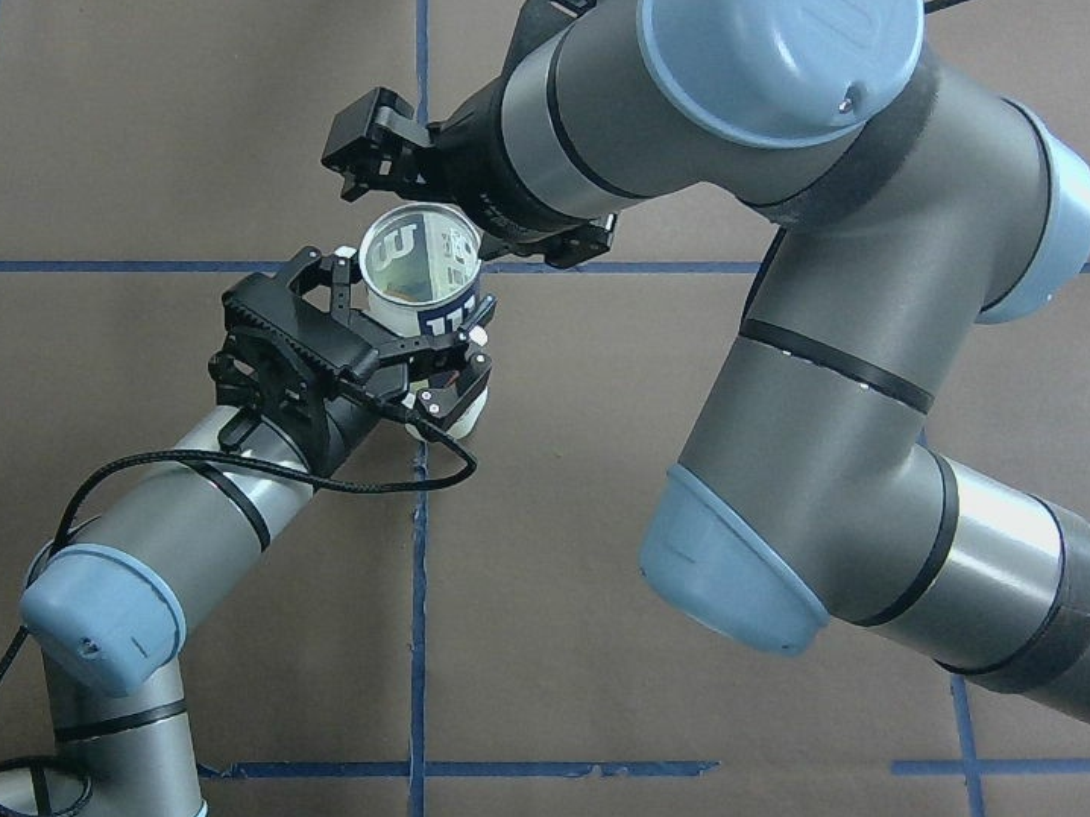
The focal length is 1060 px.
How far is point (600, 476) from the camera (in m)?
0.83
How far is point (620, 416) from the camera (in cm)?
85.3
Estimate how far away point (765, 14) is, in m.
0.30
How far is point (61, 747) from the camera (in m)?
0.60
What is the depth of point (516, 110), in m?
0.42
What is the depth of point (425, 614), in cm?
79.4
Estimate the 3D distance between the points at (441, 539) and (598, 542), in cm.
12.2
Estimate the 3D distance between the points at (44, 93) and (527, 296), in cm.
47.2
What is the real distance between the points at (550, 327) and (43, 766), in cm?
49.9
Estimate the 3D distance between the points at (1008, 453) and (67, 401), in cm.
75.3
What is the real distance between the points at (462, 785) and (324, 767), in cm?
9.9
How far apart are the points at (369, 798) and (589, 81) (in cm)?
55.7
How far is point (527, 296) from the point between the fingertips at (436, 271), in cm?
20.7
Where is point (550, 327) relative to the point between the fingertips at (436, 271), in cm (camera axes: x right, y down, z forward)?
9.3, 2.5, 18.4
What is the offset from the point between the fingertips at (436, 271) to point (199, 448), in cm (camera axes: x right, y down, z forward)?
-12.3, 10.9, -13.7
